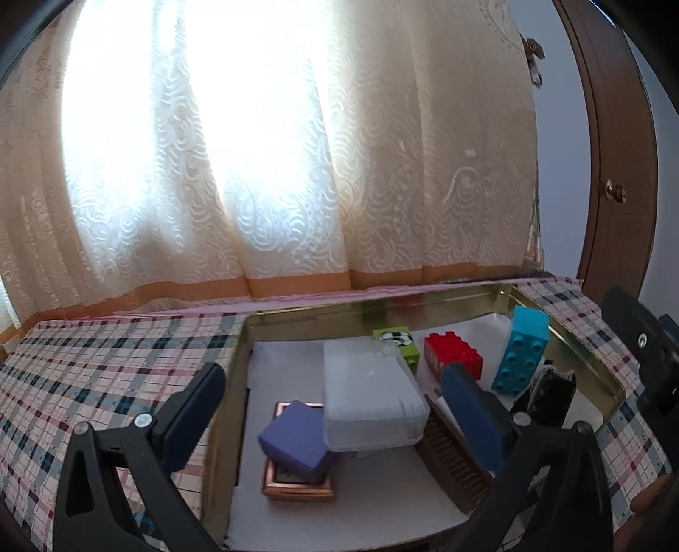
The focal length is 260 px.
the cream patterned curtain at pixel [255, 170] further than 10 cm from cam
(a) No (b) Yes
b
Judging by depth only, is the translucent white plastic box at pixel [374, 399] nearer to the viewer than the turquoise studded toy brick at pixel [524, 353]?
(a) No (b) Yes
b
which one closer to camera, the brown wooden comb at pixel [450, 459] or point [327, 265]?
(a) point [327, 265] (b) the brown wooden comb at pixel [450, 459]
b
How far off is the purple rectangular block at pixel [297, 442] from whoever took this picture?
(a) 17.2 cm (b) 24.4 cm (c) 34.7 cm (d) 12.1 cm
d
